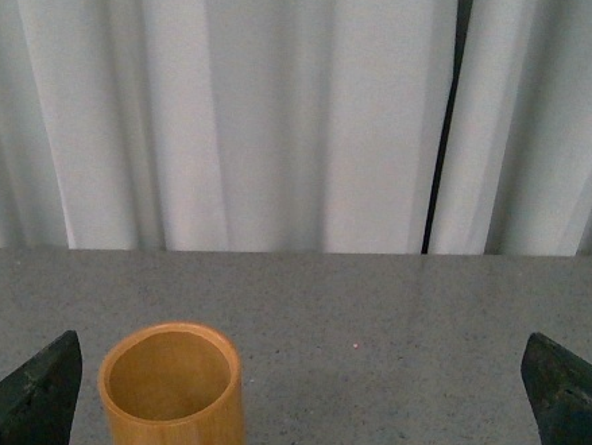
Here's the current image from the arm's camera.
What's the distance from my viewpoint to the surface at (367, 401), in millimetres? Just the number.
458
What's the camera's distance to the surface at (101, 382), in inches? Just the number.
11.5
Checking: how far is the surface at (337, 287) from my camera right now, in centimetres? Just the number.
59.9
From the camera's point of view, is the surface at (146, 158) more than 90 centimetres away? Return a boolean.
False
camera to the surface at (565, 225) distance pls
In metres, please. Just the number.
0.663
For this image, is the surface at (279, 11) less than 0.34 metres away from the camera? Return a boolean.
False
